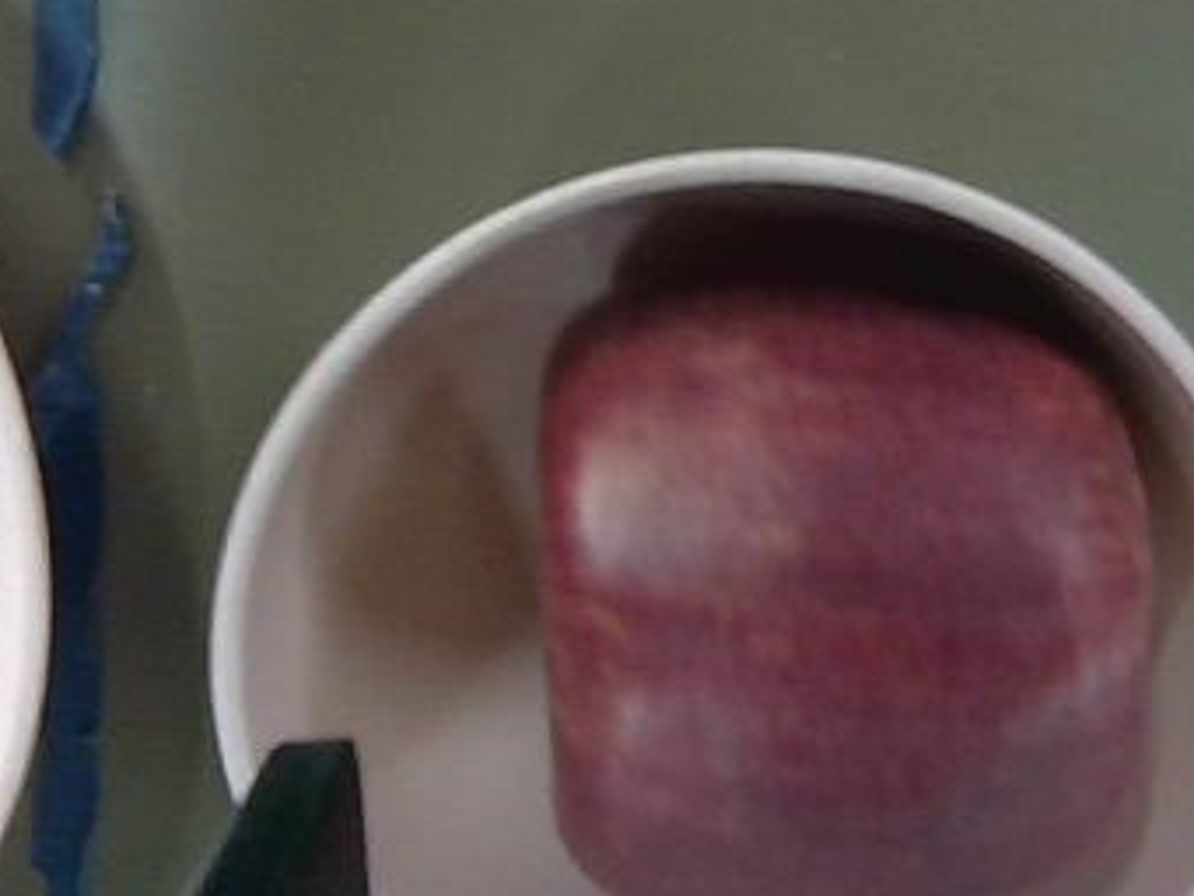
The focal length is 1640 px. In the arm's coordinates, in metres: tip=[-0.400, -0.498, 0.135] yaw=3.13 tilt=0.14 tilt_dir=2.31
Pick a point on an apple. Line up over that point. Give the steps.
Apple: pixel (849, 579)
Where the gripper would land: (805, 624)
Error right in the picture: about 0.005 m
Error up in the picture: about 0.004 m
Picture right, in the arm's axes = (cos(yaw), sin(yaw)) = (cos(3.13), sin(3.13)) = (-1.000, 0.012)
Picture up, in the arm's axes = (-sin(yaw), cos(yaw)) = (-0.012, -1.000)
Move = error right * picture right + error up * picture up = 0.005 * (-1.000, 0.012) + 0.004 * (-0.012, -1.000) = (-0.005, -0.004) m
Target = tip + move = (-0.400, -0.498) + (-0.005, -0.004) = (-0.405, -0.502) m
Length of the move = sqrt((-0.005)^2 + (-0.004)^2) = 0.006 m
Lined up before moving (within 0.02 m)? 0.006 < 0.02, so yes
